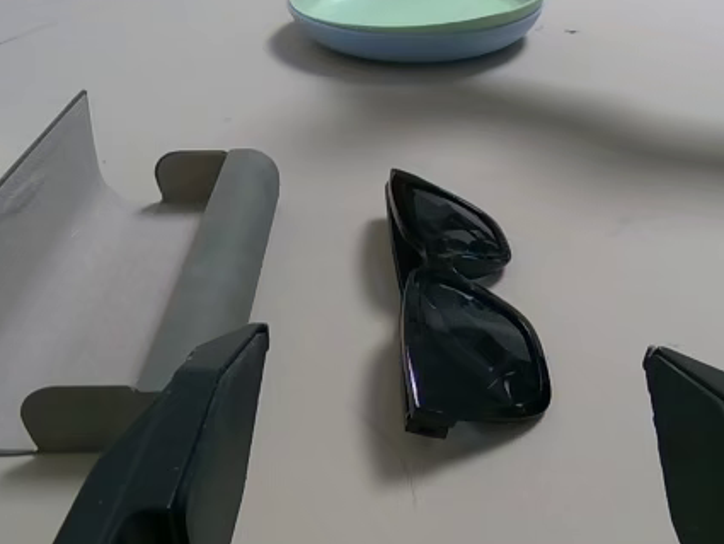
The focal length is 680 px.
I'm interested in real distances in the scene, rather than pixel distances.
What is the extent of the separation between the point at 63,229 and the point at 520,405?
0.20 metres

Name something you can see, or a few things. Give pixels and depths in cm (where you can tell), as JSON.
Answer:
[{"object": "black sunglasses", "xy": [462, 324], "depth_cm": 23.2}, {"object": "open grey glasses case", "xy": [75, 295]}, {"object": "pale blue plate", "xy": [365, 40], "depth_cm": 45.9}]

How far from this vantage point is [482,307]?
24.2cm

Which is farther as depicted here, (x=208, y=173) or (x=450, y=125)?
(x=450, y=125)

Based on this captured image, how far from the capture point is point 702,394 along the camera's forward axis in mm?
100

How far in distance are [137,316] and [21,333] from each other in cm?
4.1

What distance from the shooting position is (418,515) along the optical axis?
0.634 feet

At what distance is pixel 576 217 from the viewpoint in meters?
0.32

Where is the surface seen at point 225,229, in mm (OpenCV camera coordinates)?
(-53, -16, 270)

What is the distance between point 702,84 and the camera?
441 mm

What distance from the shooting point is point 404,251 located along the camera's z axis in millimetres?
273

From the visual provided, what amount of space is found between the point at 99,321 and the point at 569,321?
0.18 m

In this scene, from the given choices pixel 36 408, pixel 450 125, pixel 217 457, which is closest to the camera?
pixel 217 457

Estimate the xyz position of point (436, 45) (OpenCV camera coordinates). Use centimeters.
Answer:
(5.0, -14.9, 45.3)

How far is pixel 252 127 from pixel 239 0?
259 millimetres

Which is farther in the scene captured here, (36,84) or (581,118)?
(36,84)

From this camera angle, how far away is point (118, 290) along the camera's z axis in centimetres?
28.2

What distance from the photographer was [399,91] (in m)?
0.45
